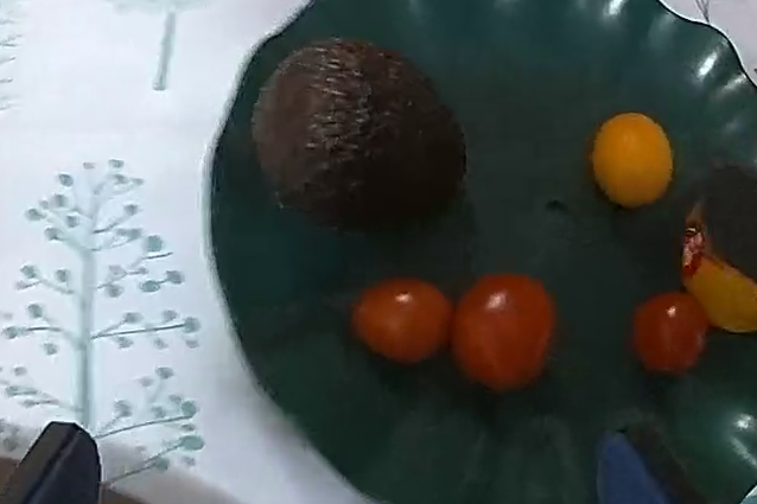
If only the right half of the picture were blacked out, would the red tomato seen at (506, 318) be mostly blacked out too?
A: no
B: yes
B
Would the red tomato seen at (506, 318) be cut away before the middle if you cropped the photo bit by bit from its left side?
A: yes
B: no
B
